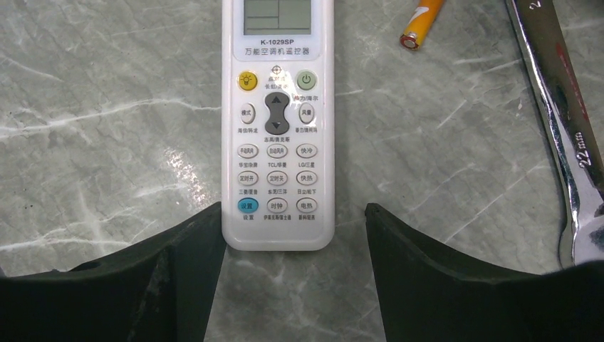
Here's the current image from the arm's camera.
More than 22cm between the camera and the spot at <330, 246>? (yes/no)
=> no
Depth estimate for the spot at <103, 225>, please. Answer in cm.
=> Around 15.5cm.
Figure out whether the spot at <190, 41> or the spot at <395, 275> is nearer the camera.
=> The spot at <395, 275> is in front.
Tell me how far it is between the spot at <536, 46> and the spot at <395, 275>. Answer in cm.
=> About 13.6cm.
In this image, is the spot at <404, 184> over 9.9cm away from the camera? (yes/no)
=> yes
